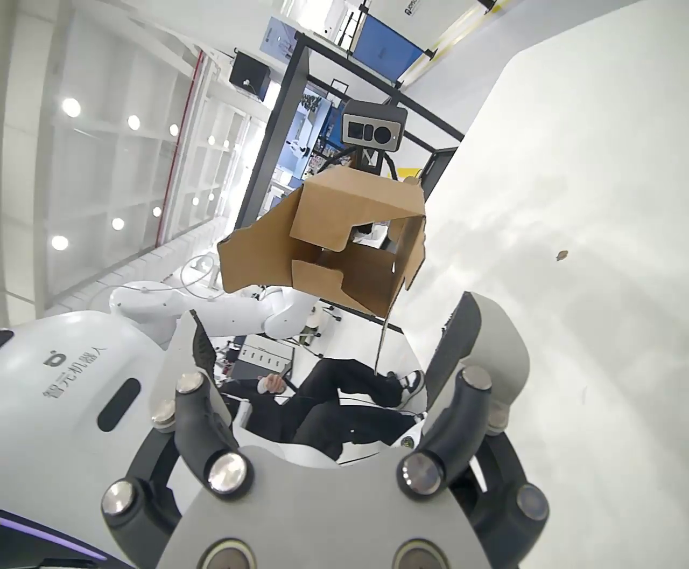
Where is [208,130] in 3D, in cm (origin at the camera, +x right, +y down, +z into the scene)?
(-252.6, -313.7, 502.5)

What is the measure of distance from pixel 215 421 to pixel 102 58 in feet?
15.60

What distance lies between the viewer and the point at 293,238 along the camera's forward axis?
182 millimetres

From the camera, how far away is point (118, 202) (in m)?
3.96

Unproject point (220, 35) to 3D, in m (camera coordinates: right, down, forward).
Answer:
(-1.479, -3.318, 3.133)

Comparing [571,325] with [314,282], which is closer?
[314,282]

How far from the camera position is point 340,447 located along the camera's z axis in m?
0.86

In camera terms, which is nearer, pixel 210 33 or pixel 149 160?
pixel 210 33

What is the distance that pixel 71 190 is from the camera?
315.4cm

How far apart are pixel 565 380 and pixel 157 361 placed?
1.596 ft

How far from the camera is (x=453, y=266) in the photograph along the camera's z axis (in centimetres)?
45.7

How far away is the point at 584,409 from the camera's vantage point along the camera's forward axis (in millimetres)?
214

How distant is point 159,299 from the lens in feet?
1.56

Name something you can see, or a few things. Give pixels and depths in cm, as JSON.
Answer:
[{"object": "scrap", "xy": [562, 257], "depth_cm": 28.3}]

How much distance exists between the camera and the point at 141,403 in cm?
31.1

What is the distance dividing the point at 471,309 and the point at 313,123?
423.4cm

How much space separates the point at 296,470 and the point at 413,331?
462 millimetres

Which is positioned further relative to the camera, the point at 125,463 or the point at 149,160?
the point at 149,160
